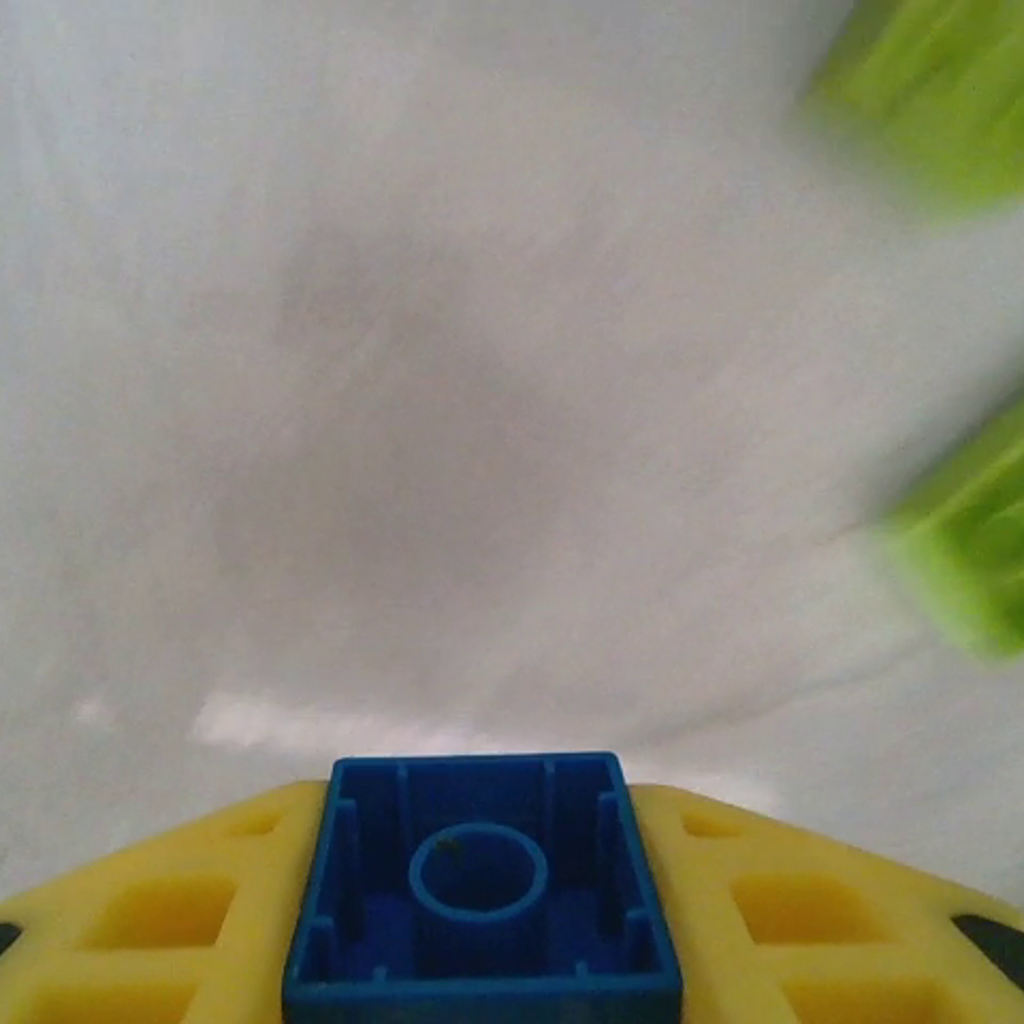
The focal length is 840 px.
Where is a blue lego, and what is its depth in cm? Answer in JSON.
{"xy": [478, 886], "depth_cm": 8.8}
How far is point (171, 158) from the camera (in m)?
0.119
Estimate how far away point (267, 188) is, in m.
0.121
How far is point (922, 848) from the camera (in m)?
0.160
